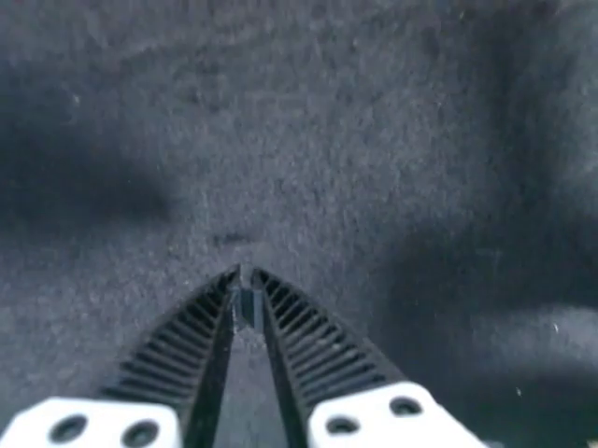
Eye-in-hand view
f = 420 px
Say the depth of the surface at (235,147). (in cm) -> 14.7 cm
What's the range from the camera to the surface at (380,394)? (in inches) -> 3.1 in
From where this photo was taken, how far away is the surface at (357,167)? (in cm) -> 14.7 cm
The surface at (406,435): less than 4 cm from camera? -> no
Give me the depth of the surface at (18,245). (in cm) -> 14.7 cm
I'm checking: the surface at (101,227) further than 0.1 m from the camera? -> yes
